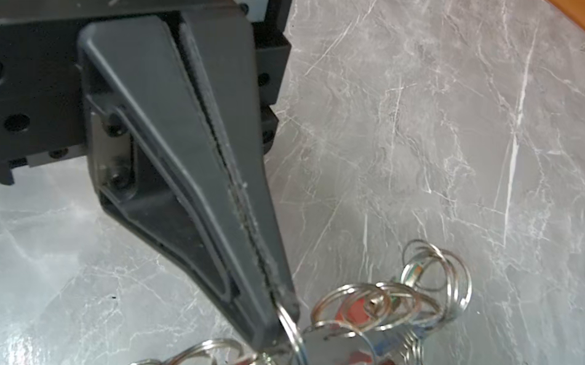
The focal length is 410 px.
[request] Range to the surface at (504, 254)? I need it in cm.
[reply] Depth: 34.3 cm.
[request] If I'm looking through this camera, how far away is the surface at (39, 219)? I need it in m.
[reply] About 0.303 m from the camera.
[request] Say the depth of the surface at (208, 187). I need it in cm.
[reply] Roughly 9.7 cm.
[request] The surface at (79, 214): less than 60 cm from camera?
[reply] Yep.
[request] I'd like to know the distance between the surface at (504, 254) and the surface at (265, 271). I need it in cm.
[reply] I get 30.5 cm.
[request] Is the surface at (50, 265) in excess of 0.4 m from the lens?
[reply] Nope.
